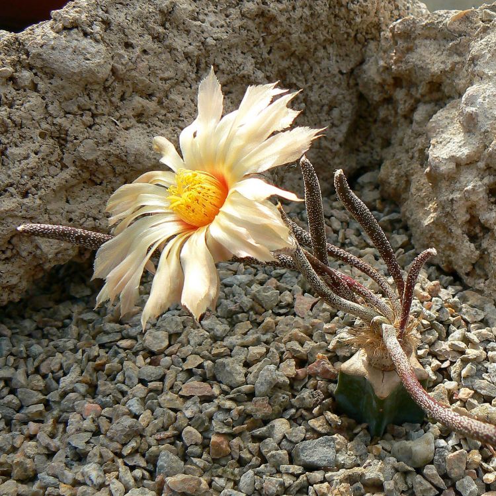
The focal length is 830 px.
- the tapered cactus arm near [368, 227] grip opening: 0.3 cm
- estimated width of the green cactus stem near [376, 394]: 1.9 cm
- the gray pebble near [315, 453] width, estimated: 0.7 cm
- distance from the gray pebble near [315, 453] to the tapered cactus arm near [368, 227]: 5.4 cm
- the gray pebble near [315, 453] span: 1.0 cm
